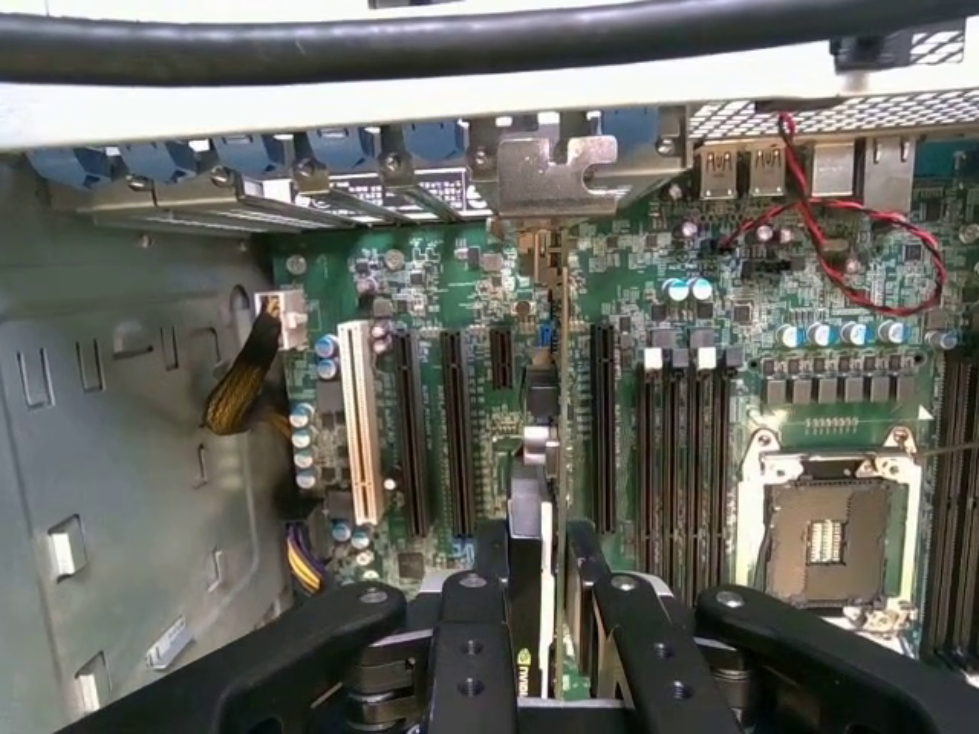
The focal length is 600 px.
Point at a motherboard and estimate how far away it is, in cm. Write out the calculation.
Location: (753, 419)
Edge pixels: (292, 412), (965, 412)
Span in pixels = 965 − 292 = 673 px
Physical span ≈ 27.9 cm
Depth = focal length × physical span ÷ span in pixels = 600 × 27.9 ÷ 673 = 24.9 cm
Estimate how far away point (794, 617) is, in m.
0.097
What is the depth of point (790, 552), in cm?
25.8
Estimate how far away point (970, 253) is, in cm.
23.5
